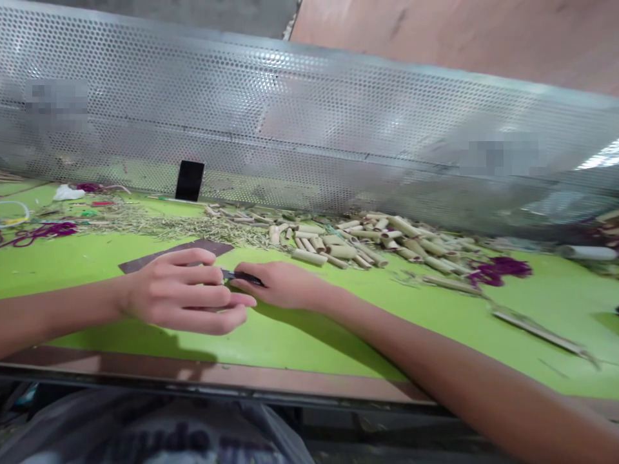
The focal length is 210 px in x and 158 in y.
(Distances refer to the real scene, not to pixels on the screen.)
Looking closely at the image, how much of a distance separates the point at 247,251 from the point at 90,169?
858 millimetres

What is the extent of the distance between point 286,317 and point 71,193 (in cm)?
63.1

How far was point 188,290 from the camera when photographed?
132 mm

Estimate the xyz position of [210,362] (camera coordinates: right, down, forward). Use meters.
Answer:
(-0.098, 0.186, 0.200)

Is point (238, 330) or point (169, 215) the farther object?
point (169, 215)

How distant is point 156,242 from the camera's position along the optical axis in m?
0.336

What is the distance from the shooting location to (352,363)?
0.938 feet

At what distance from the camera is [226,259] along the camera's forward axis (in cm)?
37.2

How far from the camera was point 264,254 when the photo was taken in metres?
0.449

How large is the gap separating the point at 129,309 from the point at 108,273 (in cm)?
15.5

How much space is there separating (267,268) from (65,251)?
0.342 metres

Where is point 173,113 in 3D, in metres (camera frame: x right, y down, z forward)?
(-1.499, -1.912, 2.004)

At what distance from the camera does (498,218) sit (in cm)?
157.6

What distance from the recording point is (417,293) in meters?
0.521

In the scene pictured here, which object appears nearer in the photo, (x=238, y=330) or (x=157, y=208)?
(x=238, y=330)

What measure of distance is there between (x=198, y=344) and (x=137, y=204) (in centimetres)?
50.7

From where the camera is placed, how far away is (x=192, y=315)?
126 mm

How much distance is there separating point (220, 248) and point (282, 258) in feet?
0.452

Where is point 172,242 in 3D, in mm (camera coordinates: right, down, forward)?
(-265, 31, 357)

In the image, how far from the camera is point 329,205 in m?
0.916
